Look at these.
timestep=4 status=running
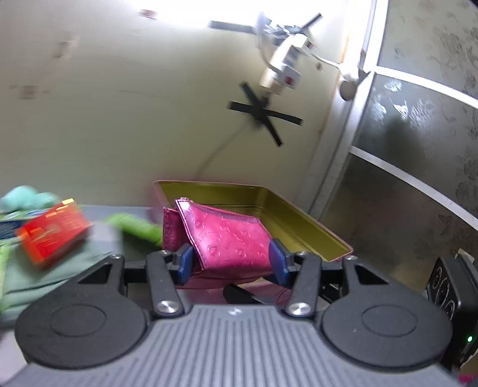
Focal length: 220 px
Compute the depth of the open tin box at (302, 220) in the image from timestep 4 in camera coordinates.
I'd say 46.2 cm.

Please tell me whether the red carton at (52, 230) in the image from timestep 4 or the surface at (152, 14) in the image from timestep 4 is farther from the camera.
The surface at (152, 14) in the image from timestep 4.

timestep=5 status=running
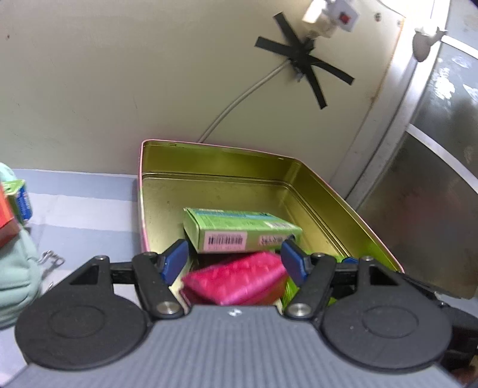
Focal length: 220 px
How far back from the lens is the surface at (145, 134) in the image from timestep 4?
Its depth is about 38.6 cm.

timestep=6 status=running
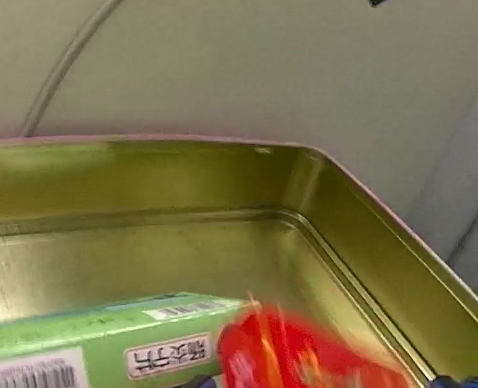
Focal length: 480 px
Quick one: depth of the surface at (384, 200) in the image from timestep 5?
Roughly 44.9 cm.

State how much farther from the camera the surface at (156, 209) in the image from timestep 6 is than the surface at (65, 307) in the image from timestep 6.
It's 7.1 cm farther away.

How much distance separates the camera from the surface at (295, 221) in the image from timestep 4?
47.7 cm from the camera.

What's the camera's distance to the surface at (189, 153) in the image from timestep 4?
44.5 cm or so.

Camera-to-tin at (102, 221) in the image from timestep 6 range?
I'd say 28.8 cm.

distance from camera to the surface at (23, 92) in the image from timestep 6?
It's 23.3 cm away.

